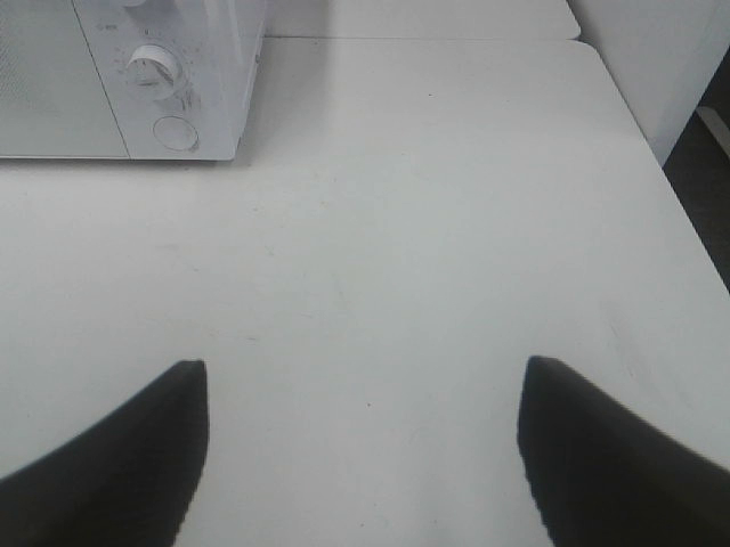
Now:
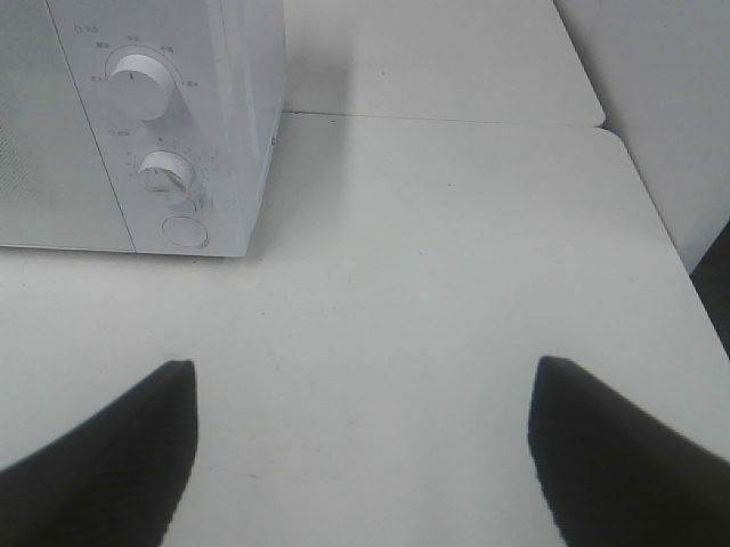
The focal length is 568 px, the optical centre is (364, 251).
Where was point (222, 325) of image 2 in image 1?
[217, 220]
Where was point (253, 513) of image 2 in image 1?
[253, 369]
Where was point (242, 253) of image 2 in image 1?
[231, 155]
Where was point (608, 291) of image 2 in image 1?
[582, 179]
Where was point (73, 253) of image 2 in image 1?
[71, 165]
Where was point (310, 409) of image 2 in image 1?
[303, 286]
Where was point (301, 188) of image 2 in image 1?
[287, 103]
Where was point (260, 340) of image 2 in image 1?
[253, 231]
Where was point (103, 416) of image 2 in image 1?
on the gripper
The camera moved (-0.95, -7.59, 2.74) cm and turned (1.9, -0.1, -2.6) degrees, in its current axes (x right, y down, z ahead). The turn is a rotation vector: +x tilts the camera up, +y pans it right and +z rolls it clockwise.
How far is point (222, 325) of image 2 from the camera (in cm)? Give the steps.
Match in image 1: (217, 220)
Lens distortion: small
Corrected for the turn = (217, 220) rotated by (-1.9, 0.1, 2.6) degrees = (219, 232)
Disparity in y = 232 - 325 = -93 px
Pixels from centre = 232 - 251 = -19 px
Depth = (focal length × move down - pixels from centre × move ahead) / disparity = (568 × (-7.59) - (-19) × 2.74) / (-93) = (-4311.12 - (-52.06)) / (-93) = -4259.06 / (-93) = 45.8 cm
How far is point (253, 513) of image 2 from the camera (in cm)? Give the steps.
Match in image 1: (253, 369)
Lens distortion: small
Corrected for the turn = (253, 369) rotated by (-1.9, 0.1, 2.6) degrees = (248, 384)
Disparity in y = 384 - 513 = -129 px
Pixels from centre = 384 - 251 = 133 px
Depth = (focal length × move down - pixels from centre × move ahead) / disparity = (568 × (-7.59) - 133 × 2.74) / (-129) = (-4311.12 - 364.42) / (-129) = -4675.54 / (-129) = 36.2 cm
